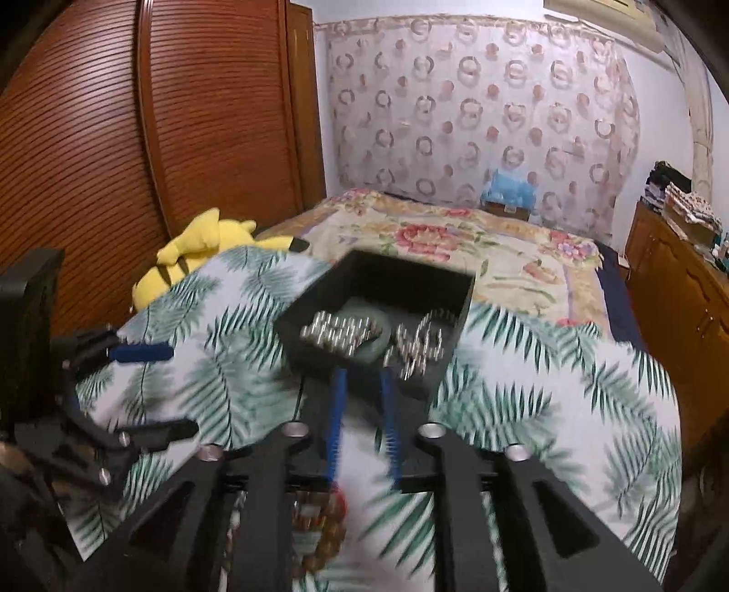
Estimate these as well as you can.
distant one of the point at (374, 449), the point at (430, 292) ... point at (430, 292)
Euclidean the point at (253, 212)–the point at (330, 243) (millimetres) ... 405
closest to lens, the point at (500, 456) or the point at (330, 243) ... point at (500, 456)
the point at (253, 212) range from camera (millimetres) ... 1110
the point at (384, 269) distance from lens (millimetres) ... 279
the point at (434, 221) depth (from camera) (millimetres) ... 1200
